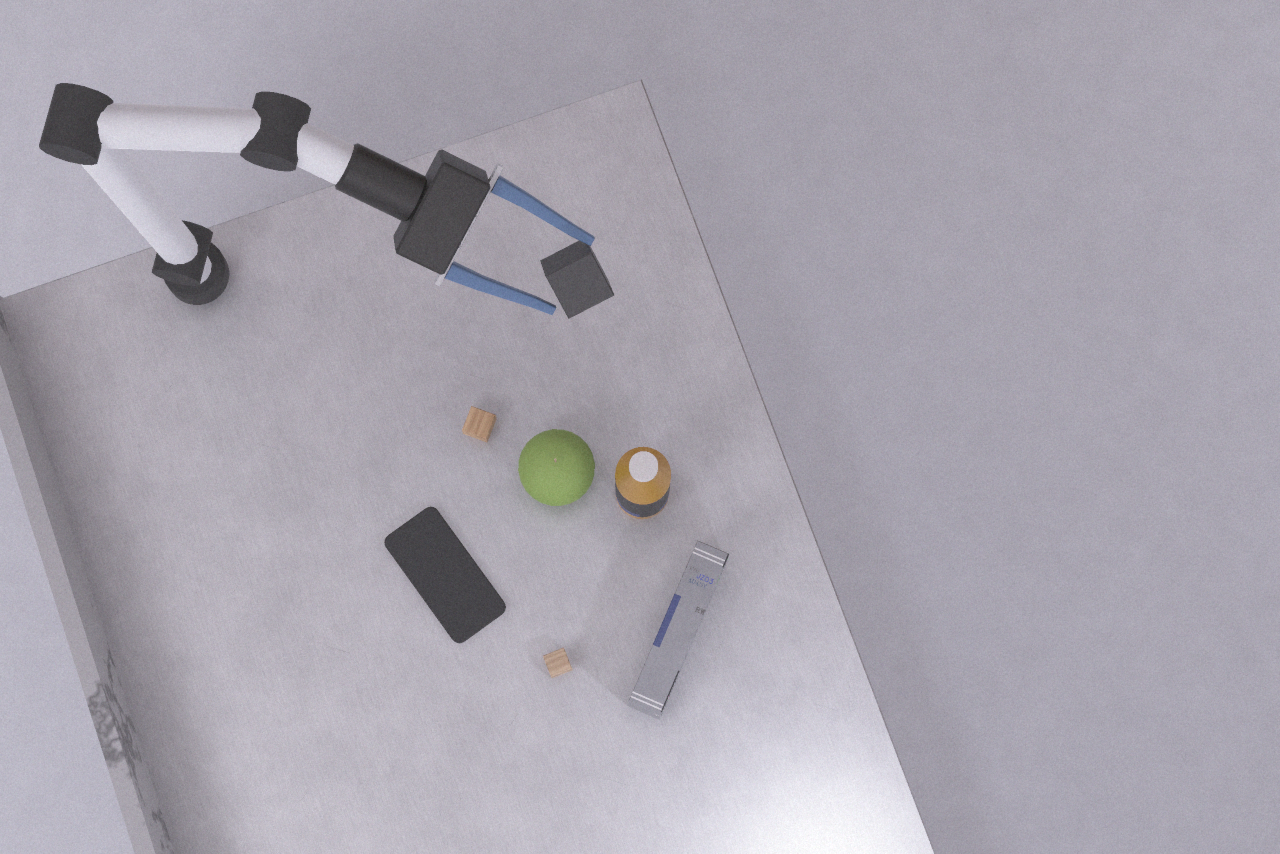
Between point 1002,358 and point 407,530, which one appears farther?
point 1002,358

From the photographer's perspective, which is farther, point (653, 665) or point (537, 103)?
point (537, 103)

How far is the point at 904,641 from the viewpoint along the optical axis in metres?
3.341

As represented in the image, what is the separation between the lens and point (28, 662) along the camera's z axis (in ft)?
10.914

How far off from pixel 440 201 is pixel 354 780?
68.9 centimetres

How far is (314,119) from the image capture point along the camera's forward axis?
11.433 feet

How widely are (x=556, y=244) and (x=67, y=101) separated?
0.691 meters

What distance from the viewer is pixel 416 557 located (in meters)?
2.536

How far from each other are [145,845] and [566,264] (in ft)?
2.456

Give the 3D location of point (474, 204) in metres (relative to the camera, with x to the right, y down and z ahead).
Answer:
(-0.155, -0.208, 2.170)

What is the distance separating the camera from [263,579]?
2538 millimetres

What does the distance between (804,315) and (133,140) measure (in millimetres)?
1515

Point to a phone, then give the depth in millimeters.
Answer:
(445, 574), 2532 millimeters

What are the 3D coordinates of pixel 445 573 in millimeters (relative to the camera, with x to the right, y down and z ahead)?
(-212, 160, 2533)

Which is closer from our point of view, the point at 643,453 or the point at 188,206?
the point at 643,453

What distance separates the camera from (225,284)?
2.589m

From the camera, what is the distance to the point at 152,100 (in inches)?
137.34

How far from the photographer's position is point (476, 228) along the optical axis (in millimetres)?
2616
